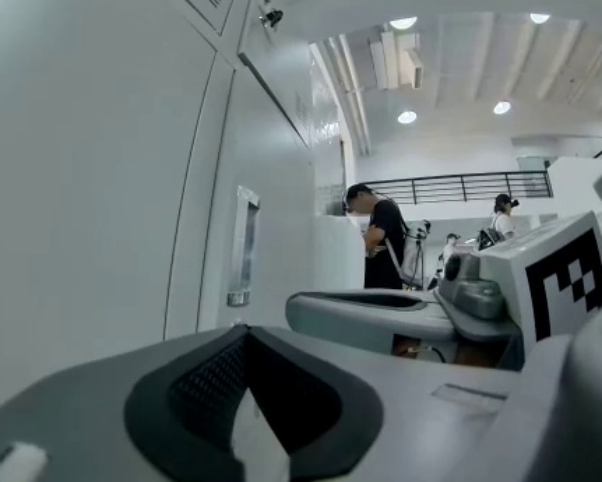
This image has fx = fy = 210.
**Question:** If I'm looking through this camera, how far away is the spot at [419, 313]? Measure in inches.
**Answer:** About 4.6 in.

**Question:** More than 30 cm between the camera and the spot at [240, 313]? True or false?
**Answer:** false

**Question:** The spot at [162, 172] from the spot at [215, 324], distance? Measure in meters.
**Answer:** Best guess: 0.134 m.

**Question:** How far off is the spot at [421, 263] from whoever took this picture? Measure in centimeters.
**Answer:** 118.4 cm.

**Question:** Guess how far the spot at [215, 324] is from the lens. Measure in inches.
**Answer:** It's roughly 6.6 in from the lens.

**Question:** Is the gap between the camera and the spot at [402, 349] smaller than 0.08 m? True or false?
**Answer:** false

